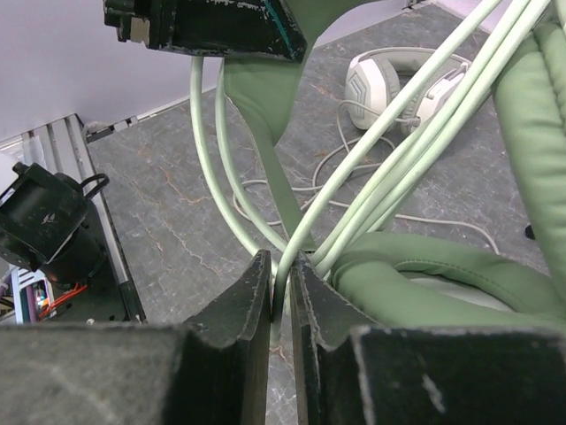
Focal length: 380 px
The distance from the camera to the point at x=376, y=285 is 13 cm.
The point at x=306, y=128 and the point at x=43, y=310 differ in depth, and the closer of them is the point at x=43, y=310.
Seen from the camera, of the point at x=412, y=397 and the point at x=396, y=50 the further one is the point at x=396, y=50.
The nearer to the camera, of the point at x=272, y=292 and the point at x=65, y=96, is the point at x=272, y=292.
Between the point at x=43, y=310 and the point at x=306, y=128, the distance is 41 cm.
